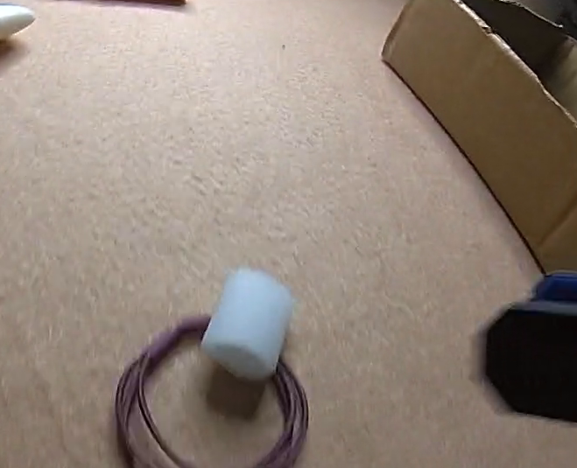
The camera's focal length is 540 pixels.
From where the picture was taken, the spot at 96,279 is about 6.0 in away.
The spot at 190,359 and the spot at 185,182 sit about 2.8 in from each other.
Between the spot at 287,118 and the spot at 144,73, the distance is 2.6 in.
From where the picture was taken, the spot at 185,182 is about 7.5 in away.
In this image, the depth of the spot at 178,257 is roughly 6.6 in.
